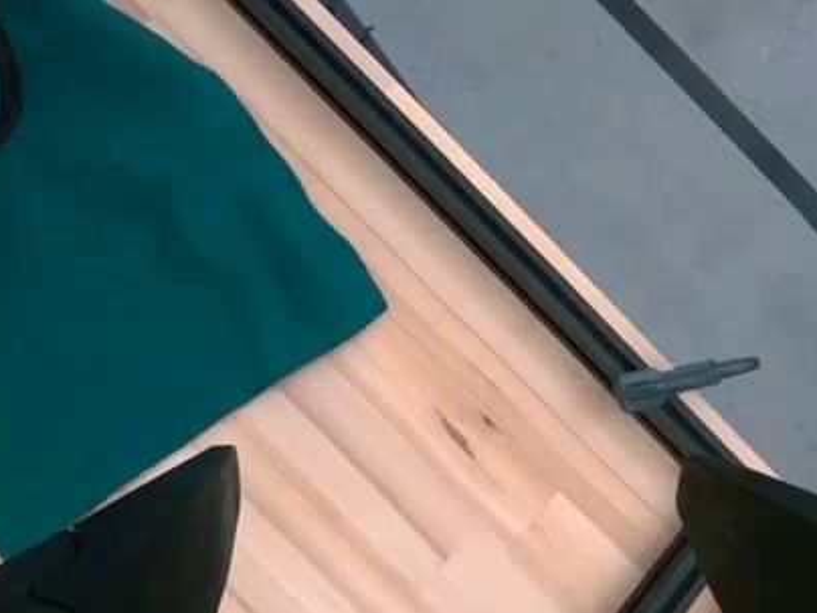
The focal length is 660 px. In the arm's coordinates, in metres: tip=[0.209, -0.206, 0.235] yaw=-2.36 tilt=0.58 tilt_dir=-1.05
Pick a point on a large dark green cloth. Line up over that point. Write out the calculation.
Large dark green cloth: pixel (71, 290)
Going straight down, the gripper lands at: (335, 492)
Gap right in the image ≈ -0.135 m
Gap up in the image ≈ 0.099 m
Image right, in the arm's axes = (cos(yaw), sin(yaw)) = (cos(-2.36), sin(-2.36)) = (-0.710, -0.704)
Image up, in the arm's axes = (-sin(yaw), cos(yaw)) = (0.704, -0.710)
Move = gap right * image right + gap up * image up = -0.135 * (-0.710, -0.704) + 0.099 * (0.704, -0.710) = (0.166, 0.025) m
New position = tip + move = (0.209, -0.206) + (0.166, 0.025) = (0.375, -0.181) m
Length of the move = sqrt(0.166^2 + 0.025^2) = 0.168 m
Lined up already (within 0.02 m)? 0.168 >= 0.02, so no
